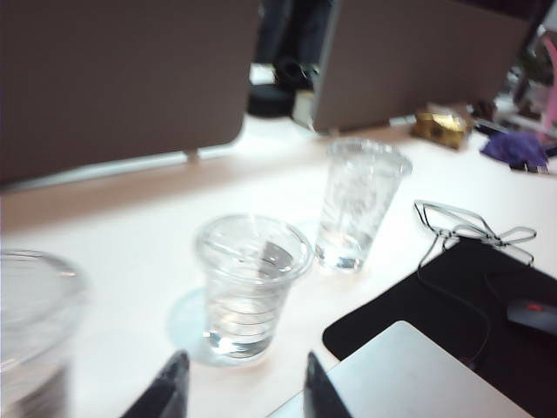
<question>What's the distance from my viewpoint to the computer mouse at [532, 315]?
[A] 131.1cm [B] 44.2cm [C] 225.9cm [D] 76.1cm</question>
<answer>B</answer>
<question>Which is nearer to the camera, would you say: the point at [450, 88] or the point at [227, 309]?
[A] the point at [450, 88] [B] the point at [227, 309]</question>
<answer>B</answer>
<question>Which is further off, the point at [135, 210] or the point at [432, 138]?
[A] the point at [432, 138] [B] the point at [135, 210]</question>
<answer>A</answer>
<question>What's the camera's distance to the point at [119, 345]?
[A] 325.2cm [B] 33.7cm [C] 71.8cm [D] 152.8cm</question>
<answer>B</answer>
